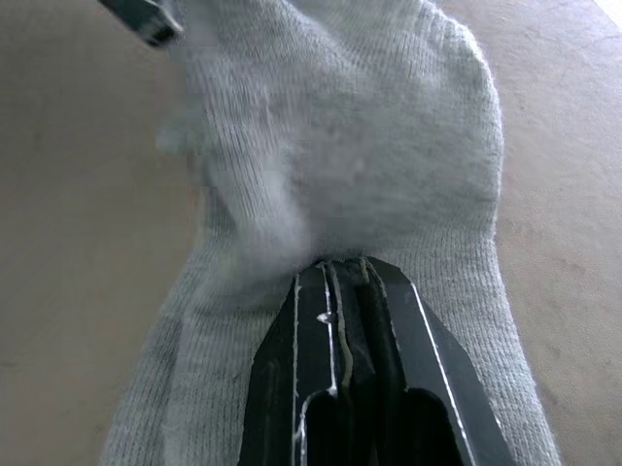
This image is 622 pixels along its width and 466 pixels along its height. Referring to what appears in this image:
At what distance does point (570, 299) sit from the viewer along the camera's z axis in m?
0.090

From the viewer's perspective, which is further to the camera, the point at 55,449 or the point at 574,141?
the point at 574,141

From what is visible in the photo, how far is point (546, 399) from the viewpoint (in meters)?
0.079

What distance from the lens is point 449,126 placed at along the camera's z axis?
103 millimetres

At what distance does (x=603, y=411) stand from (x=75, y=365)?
10.9 centimetres

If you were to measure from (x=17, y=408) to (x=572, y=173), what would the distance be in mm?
145

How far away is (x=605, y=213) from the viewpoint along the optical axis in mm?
101

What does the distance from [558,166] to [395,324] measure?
0.077 m

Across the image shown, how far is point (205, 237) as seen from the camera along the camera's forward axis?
0.091 m

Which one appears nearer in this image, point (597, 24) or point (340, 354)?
point (340, 354)

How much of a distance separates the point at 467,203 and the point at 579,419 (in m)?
0.054

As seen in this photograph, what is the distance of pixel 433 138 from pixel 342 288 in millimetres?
51

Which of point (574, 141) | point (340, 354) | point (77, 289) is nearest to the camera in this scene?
point (340, 354)

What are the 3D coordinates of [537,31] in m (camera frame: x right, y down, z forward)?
(0.080, -0.071, 0.129)

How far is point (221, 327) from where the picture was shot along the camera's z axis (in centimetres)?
8.4

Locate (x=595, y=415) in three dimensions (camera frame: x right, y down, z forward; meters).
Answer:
(0.059, 0.038, 0.077)

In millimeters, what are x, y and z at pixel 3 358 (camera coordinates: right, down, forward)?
(-64, 26, 77)

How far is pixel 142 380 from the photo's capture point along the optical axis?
0.250ft

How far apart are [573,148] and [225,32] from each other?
10.5cm

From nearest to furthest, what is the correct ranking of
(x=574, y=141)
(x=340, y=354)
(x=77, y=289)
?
(x=340, y=354) → (x=77, y=289) → (x=574, y=141)

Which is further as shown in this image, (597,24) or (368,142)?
(597,24)

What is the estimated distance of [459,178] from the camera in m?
0.102

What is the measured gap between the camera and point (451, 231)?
100 millimetres
